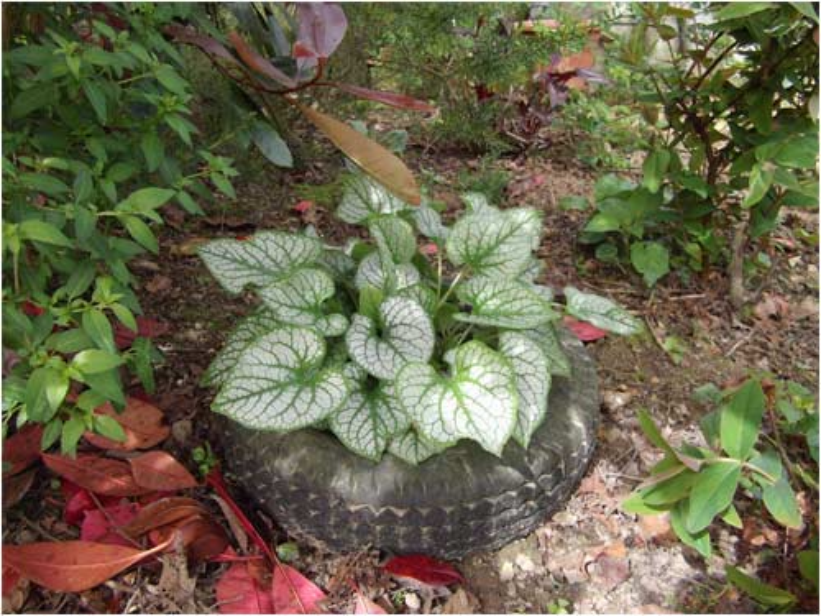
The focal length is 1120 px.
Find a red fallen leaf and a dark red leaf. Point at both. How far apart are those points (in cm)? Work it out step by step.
Red fallen leaf: pixel (96, 473), depth ~ 148.5 cm
Dark red leaf: pixel (386, 97), depth ~ 142.9 cm
Difference across the image ~ 62.0 cm
Depth difference = 148.5 - 142.9 = 5.6 cm
Total distance = sqrt(difference across the image**2 + depth difference**2) = sqrt(62.0**2 + 5.6**2) = 62.3 cm
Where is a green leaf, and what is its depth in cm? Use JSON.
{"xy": [283, 383], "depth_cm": 137.7}
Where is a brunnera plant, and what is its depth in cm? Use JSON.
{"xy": [398, 329], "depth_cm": 143.1}
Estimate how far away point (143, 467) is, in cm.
149.3
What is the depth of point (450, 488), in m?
1.395
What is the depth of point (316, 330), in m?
1.409
